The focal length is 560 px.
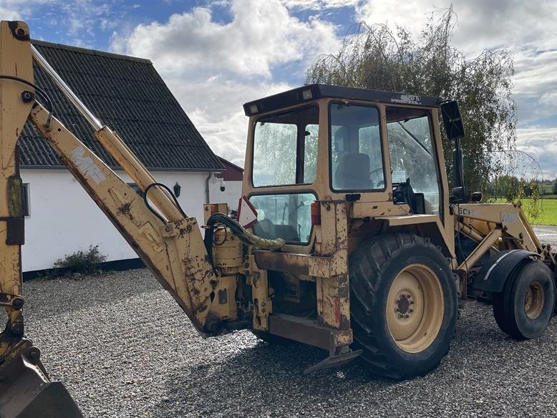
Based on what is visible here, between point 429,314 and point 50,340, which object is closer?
point 429,314

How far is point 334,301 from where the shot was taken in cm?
449

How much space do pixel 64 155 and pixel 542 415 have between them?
4118mm

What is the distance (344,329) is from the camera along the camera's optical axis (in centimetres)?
448

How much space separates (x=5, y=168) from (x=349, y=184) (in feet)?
9.11

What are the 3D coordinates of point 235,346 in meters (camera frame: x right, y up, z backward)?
(-0.47, -1.50, -6.11)

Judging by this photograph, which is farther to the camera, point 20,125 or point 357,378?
point 357,378

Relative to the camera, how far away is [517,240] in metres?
6.94

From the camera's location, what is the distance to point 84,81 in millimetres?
14547

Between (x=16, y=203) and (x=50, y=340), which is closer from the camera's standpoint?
(x=16, y=203)

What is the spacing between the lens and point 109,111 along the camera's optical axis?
14.1 metres

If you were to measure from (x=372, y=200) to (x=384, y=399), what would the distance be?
1687 mm

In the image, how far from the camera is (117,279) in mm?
11603

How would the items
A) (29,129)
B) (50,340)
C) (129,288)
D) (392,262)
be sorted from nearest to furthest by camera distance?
1. (392,262)
2. (50,340)
3. (129,288)
4. (29,129)

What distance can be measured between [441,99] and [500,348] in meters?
2.64

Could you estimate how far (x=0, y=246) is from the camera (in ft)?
13.0

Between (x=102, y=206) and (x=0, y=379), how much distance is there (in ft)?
4.89

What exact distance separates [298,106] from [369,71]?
10327 mm

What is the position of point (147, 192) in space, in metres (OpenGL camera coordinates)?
(-1.10, 0.14, -4.69)

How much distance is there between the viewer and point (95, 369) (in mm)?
5446

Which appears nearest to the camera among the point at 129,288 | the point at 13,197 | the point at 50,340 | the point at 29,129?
the point at 13,197

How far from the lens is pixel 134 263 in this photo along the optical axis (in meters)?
13.3

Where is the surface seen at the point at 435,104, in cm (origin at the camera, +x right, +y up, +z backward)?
(158, 105, -572)
